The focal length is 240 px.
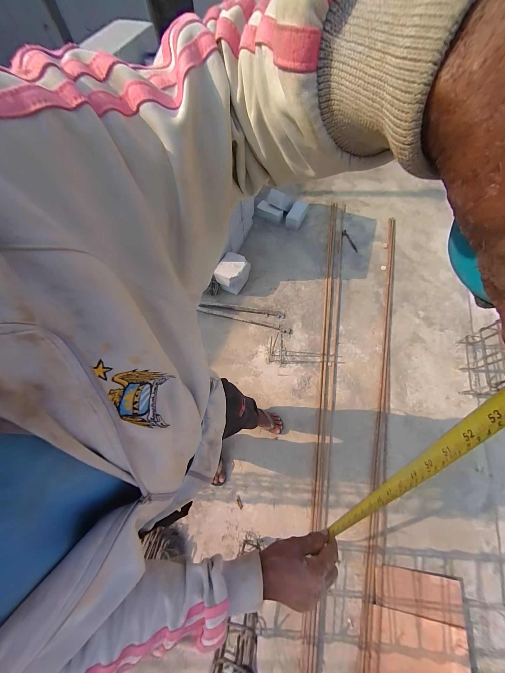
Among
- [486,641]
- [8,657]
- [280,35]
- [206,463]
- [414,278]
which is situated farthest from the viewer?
[414,278]

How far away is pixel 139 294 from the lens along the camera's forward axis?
0.674ft

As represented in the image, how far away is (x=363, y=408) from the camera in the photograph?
1.386 m

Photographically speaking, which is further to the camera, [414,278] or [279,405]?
[414,278]

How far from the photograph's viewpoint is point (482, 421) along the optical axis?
0.536ft

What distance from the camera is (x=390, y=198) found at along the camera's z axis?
85.24 inches

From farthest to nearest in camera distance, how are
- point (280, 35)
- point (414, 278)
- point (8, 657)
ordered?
point (414, 278) > point (8, 657) > point (280, 35)

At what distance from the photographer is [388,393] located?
1424 mm

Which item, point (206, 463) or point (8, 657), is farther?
point (206, 463)

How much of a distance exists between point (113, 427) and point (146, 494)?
0.112m

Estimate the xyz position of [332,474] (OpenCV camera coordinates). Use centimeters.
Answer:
(40.8, 70.8, 125.3)

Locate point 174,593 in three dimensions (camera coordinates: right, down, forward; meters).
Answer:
(-0.102, 0.337, 0.321)

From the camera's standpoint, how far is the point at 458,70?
0.065 m

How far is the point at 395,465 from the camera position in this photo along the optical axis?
125.7 cm

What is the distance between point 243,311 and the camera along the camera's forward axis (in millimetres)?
1649

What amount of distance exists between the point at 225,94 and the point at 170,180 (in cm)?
7.3

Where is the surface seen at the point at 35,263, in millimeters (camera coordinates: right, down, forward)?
(-113, -38, 127)

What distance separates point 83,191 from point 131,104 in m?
0.068

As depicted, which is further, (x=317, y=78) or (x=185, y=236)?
(x=185, y=236)

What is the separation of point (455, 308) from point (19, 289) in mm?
2169

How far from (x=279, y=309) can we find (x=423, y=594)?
1532 mm

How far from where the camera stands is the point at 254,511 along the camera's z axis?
3.947 feet

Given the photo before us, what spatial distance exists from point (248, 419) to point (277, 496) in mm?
684
